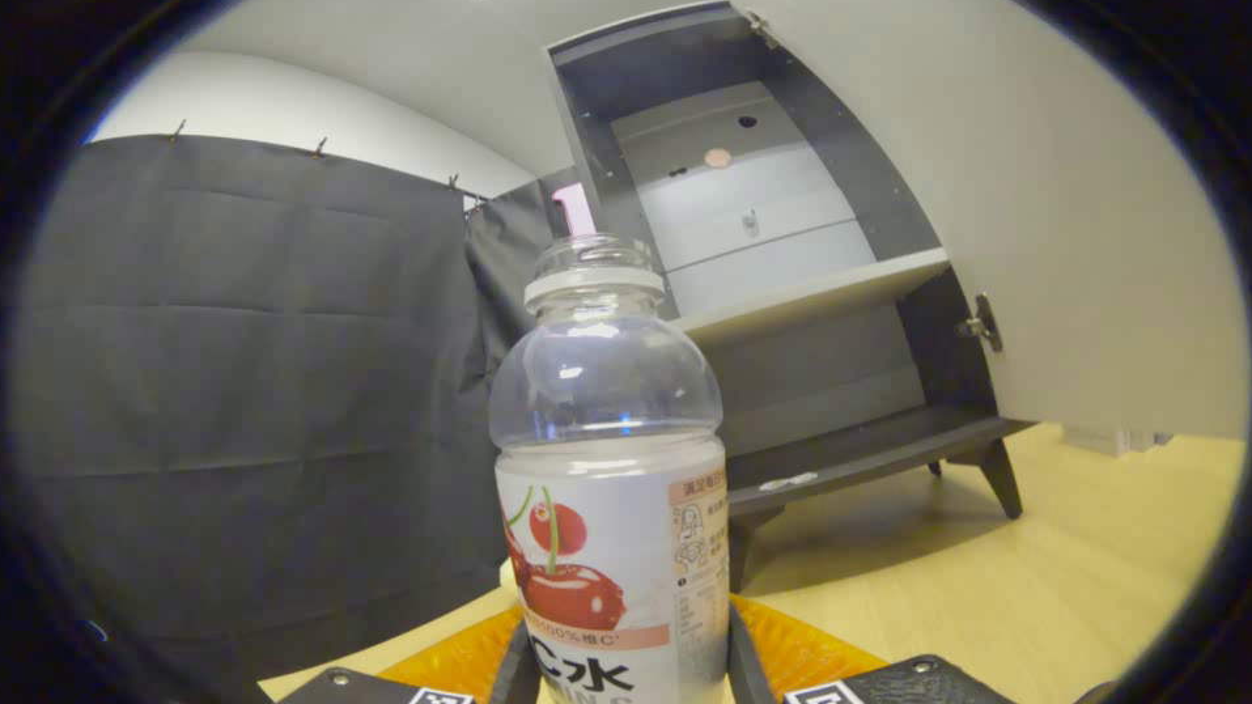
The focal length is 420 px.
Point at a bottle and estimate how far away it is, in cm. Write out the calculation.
Location: (603, 387)
Endpoints: (500, 495), (724, 482)
Size in pixels = √((724 − 500)² + (495 − 482)²) = 224 px
Physical size ≈ 5.4 cm
Distance = focal length × physical size / size in pixels = 420 × 5.4 / 224 = 10.1 cm
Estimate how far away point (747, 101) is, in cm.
65.4
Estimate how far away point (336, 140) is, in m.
1.211
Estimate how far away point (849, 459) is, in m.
0.382
